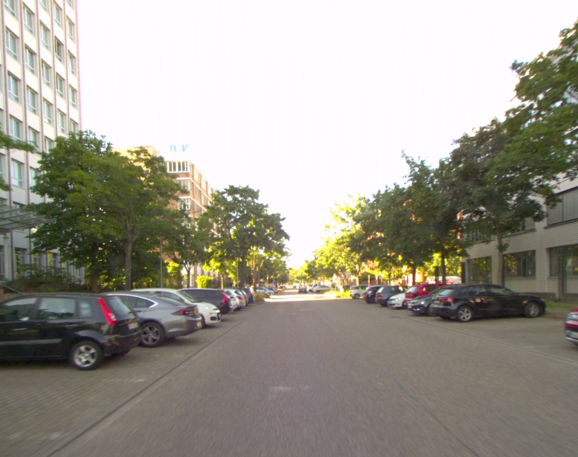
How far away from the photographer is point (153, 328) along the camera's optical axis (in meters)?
8.87

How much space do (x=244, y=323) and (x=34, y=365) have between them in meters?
10.5

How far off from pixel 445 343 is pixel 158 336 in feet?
24.8

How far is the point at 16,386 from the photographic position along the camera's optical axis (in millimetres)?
5806

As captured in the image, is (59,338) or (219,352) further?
(219,352)

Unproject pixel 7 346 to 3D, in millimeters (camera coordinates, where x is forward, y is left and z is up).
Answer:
(6217, 5116, -2144)

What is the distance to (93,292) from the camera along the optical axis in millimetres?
25228

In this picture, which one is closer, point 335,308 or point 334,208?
point 335,308

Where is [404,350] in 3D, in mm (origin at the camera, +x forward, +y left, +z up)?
(8358, -2840, -2976)

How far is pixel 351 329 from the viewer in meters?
12.5

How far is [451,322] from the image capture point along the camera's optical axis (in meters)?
13.7

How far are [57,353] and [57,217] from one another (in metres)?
21.0

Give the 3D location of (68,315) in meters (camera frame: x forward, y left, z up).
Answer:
(6.49, 4.11, -1.64)

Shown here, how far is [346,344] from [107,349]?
5.76 meters

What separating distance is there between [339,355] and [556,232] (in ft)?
76.3

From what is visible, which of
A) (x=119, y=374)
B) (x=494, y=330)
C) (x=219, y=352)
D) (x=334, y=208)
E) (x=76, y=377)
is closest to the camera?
(x=76, y=377)

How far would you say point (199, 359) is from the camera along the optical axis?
8.14 metres

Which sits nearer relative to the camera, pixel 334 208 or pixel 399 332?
pixel 399 332

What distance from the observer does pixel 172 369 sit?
22.9 feet

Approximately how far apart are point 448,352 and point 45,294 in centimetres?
2159

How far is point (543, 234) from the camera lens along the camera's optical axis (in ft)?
82.3

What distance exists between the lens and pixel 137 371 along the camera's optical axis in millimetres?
6874

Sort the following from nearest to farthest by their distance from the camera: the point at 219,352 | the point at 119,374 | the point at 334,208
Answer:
the point at 119,374 → the point at 219,352 → the point at 334,208
